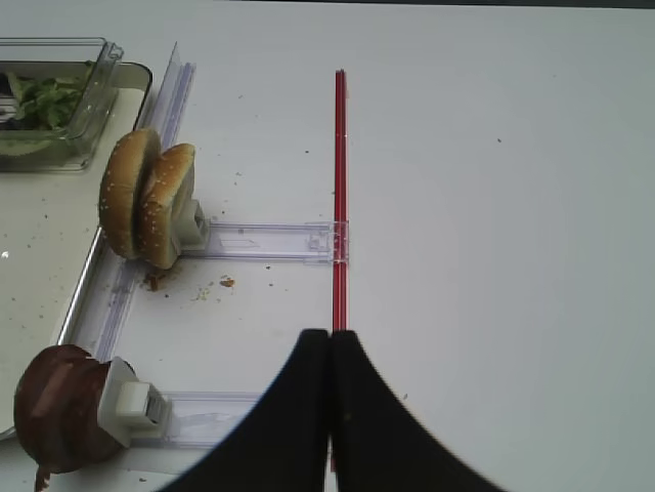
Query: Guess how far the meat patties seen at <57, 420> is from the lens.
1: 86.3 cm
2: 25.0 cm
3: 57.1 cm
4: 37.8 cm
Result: 2
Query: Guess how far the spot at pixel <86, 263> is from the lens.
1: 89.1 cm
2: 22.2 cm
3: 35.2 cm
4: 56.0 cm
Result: 3
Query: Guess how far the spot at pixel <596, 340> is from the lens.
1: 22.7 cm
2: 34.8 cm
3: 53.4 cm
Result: 2
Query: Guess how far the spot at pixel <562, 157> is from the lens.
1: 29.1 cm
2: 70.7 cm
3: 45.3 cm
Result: 3
